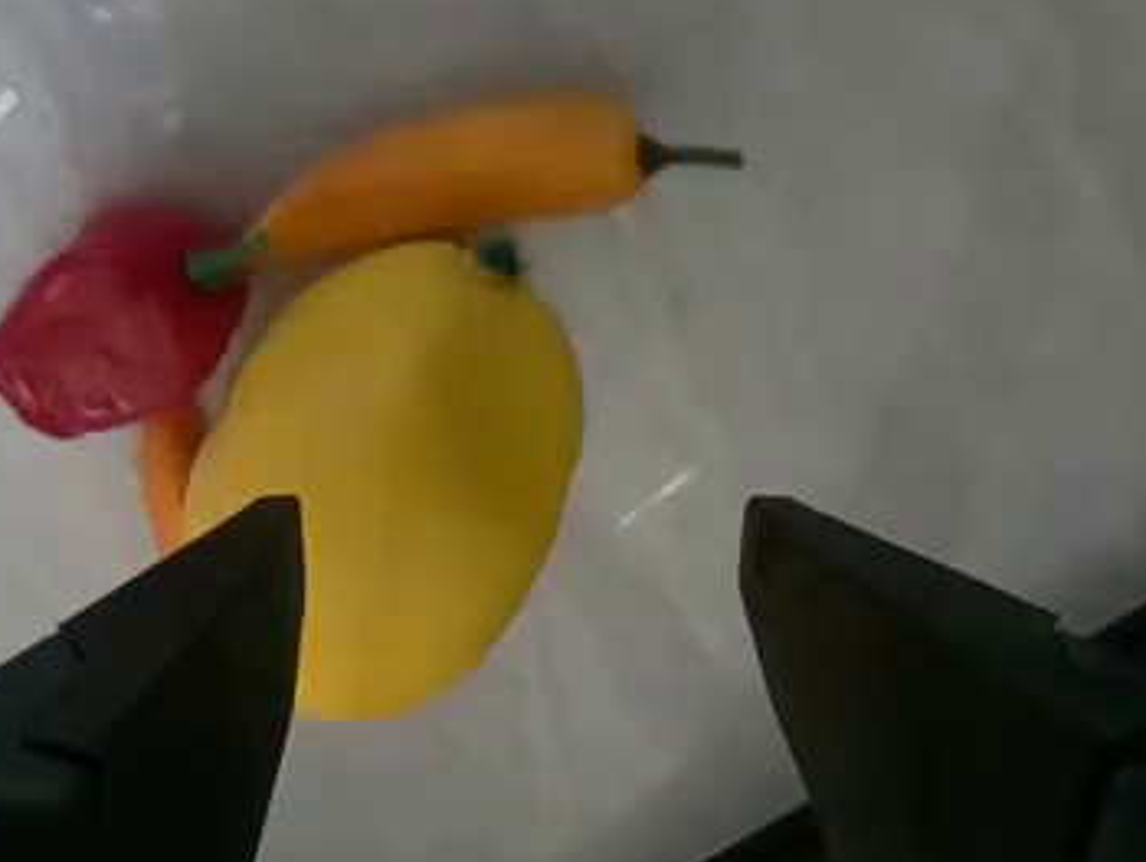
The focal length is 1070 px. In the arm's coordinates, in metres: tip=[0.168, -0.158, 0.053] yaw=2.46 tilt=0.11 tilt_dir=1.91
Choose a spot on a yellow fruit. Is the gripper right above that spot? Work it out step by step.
Yellow fruit: at (374, 463)
Where the gripper would land: (499, 460)
Gap right in the picture ≈ -0.015 m
Gap up in the picture ≈ 0.002 m
Picture right, in the arm's axes = (cos(yaw), sin(yaw)) = (cos(2.46), sin(2.46)) = (-0.777, 0.630)
Picture up, in the arm's axes = (-sin(yaw), cos(yaw)) = (-0.630, -0.777)
Move = gap right × picture right + gap up × picture up = -0.015 × (-0.777, 0.630) + 0.002 × (-0.630, -0.777) = (0.010, -0.011) m
Target = tip + move = (0.168, -0.158) + (0.010, -0.011) = (0.178, -0.169) m
Length of the move = √(0.010² + (-0.011)²) = 0.015 m
Lined up (within 0.02 m)? 0.015 < 0.02, so yes
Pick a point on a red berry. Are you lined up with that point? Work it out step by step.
Red berry: at (106, 316)
Where the gripper would land: (499, 460)
Gap right in the picture ≈ -0.049 m
Gap up in the picture ≈ 0.014 m
Picture right, in the arm's axes = (cos(yaw), sin(yaw)) = (cos(2.46), sin(2.46)) = (-0.777, 0.630)
Picture up, in the arm's axes = (-sin(yaw), cos(yaw)) = (-0.630, -0.777)
Move = gap right × picture right + gap up × picture up = -0.049 × (-0.777, 0.630) + 0.014 × (-0.630, -0.777) = (0.029, -0.042) m
Target = tip + move = (0.168, -0.158) + (0.029, -0.042) = (0.197, -0.200) m
Length of the move = √(0.029² + (-0.042)²) = 0.051 m
Lined up (within 0.02 m)? 0.051 ≥ 0.02, so no
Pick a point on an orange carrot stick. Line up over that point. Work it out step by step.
Orange carrot stick: at (460, 165)
Where the gripper would land: (499, 460)
Gap right in the picture ≈ -0.002 m
Gap up in the picture ≈ 0.032 m
Picture right, in the arm's axes = (cos(yaw), sin(yaw)) = (cos(2.46), sin(2.46)) = (-0.777, 0.630)
Picture up, in the arm's axes = (-sin(yaw), cos(yaw)) = (-0.630, -0.777)
Move = gap right × picture right + gap up × picture up = -0.002 × (-0.777, 0.630) + 0.032 × (-0.630, -0.777) = (-0.019, -0.026) m
Target = tip + move = (0.168, -0.158) + (-0.019, -0.026) = (0.149, -0.184) m
Length of the move = √((-0.019)² + (-0.026)²) = 0.032 m
Lined up already (within 0.02 m)? 0.032 ≥ 0.02, so no
